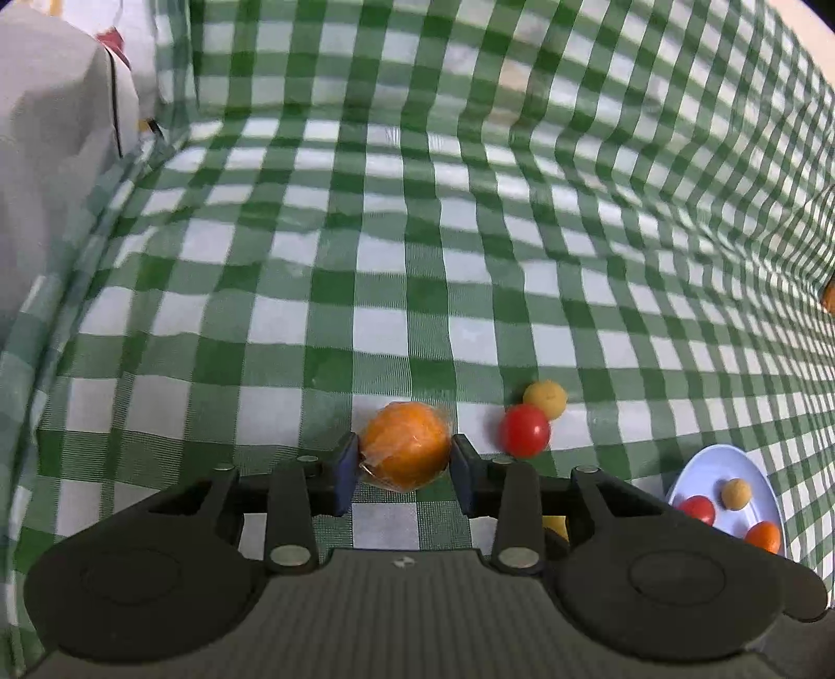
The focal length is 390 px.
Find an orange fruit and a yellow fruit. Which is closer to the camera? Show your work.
Orange fruit: at (406, 444), depth ≈ 13.6 cm
Yellow fruit: at (547, 398), depth ≈ 22.1 cm
Compare the depths: 13.6 < 22.1
Closer to the camera: orange fruit
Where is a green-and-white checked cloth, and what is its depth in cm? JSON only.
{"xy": [418, 235], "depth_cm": 27.8}
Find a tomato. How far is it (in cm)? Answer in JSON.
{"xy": [525, 431], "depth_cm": 20.3}
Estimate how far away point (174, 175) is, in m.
0.263
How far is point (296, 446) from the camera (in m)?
0.184
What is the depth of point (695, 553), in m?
0.049
